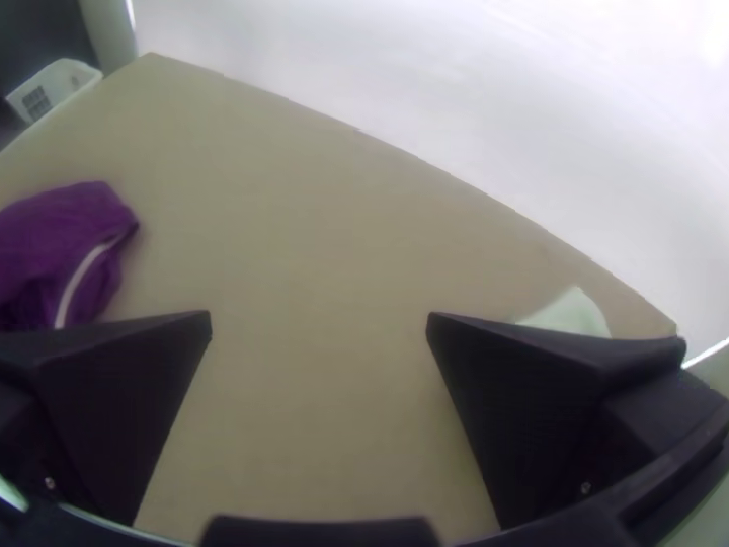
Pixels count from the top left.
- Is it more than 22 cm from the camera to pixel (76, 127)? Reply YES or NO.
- YES
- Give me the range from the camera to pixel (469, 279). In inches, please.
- 15.2 in
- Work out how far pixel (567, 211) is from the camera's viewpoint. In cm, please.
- 51.2 cm
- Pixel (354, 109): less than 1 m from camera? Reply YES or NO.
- YES
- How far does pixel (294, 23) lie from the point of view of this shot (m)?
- 0.505 m
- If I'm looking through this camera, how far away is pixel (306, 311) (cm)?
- 34.5 cm
